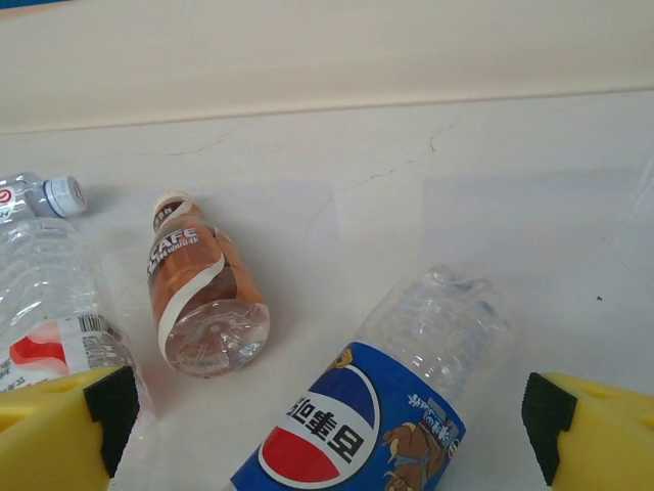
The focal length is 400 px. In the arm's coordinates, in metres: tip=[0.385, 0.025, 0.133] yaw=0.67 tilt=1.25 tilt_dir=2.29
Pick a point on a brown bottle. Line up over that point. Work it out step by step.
Brown bottle: at (212, 317)
Spot straight below the gripper: (353, 473)
Offset right in the image ≈ -0.069 m
Offset up in the image ≈ 0.072 m
Image right, in the arm's axes = (cos(yaw), sin(yaw)) = (cos(0.67), sin(0.67)) = (0.784, 0.621)
Image up, in the arm's axes = (-sin(yaw), cos(yaw)) = (-0.621, 0.784)
Move = offset right × image right + offset up × image up = -0.069 × (0.784, 0.621) + 0.072 × (-0.621, 0.784) = (-0.099, 0.014) m
Goal = tip + move = (0.385, 0.025) + (-0.099, 0.014) = (0.286, 0.039) m
Distance to move = √((-0.099)² + 0.014²) = 0.100 m
Already lined up (within 0.02 m)? 0.100 ≥ 0.02, so no
